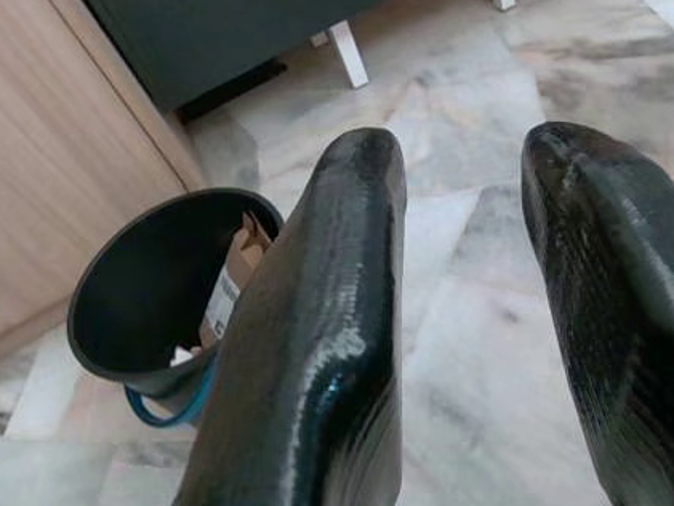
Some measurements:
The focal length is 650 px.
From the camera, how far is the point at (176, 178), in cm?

110.8 cm

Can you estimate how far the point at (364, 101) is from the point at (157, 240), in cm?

61.3 cm

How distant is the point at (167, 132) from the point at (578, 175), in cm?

104.6 cm

